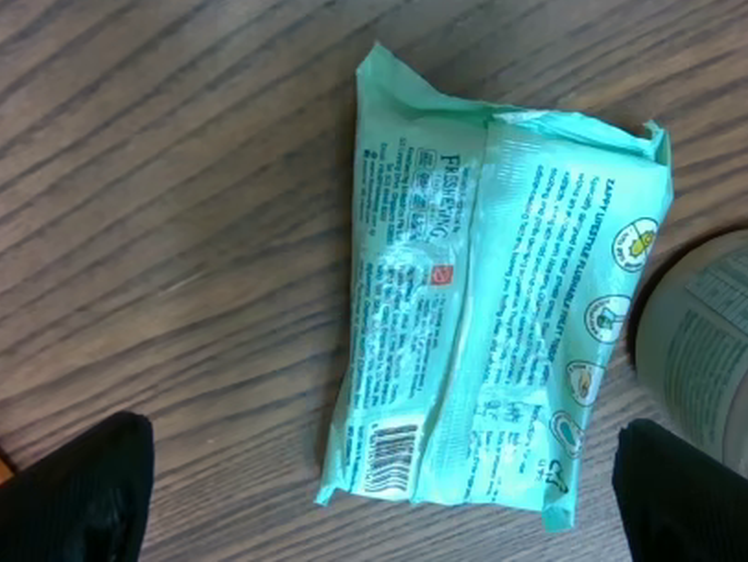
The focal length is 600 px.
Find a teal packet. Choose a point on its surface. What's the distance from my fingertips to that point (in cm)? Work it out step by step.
Where the fingertips would meet: pixel (388, 447), depth ~ 9.5 cm
Teal packet: pixel (514, 196), depth ~ 13.2 cm
Forward = object depth - fingertip depth = 13.2 - 9.5 = 3.7 cm
Right of the fingertips ~ 2.8 cm
Down from the fingertips ~ -4.2 cm
Straight-line distance = sqrt(forward**2 + right**2 + down**2) = sqrt(3.7**2 + 2.8**2 + (-4.2)**2) = 6.3 cm
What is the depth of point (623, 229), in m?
0.13
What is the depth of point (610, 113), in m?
0.16
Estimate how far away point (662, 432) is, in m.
0.08
